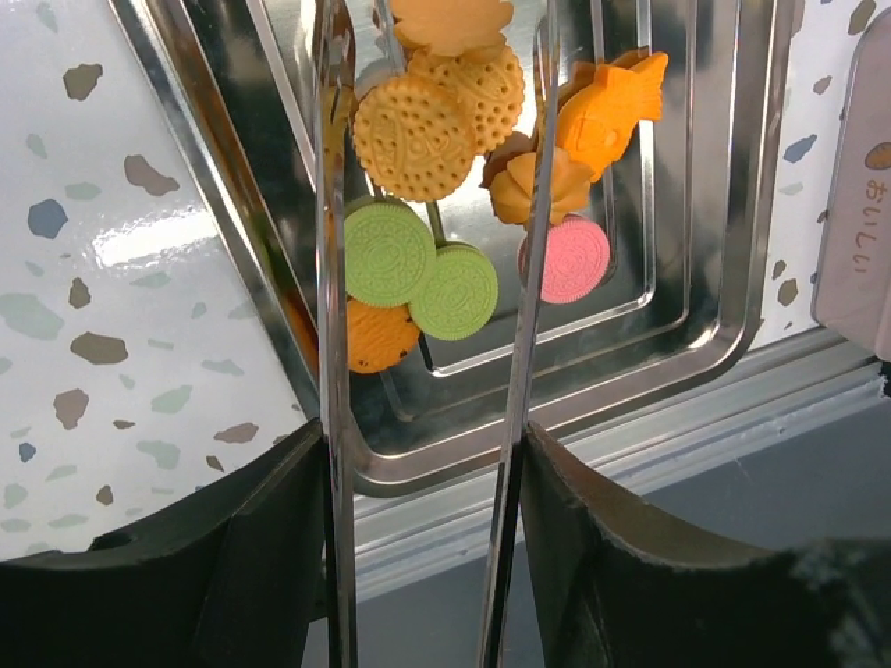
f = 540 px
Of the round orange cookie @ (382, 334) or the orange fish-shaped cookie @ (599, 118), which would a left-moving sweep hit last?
the round orange cookie
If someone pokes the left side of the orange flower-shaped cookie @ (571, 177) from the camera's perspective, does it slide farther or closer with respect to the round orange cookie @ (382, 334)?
farther
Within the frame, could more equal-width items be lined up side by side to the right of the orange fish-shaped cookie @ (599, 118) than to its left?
no
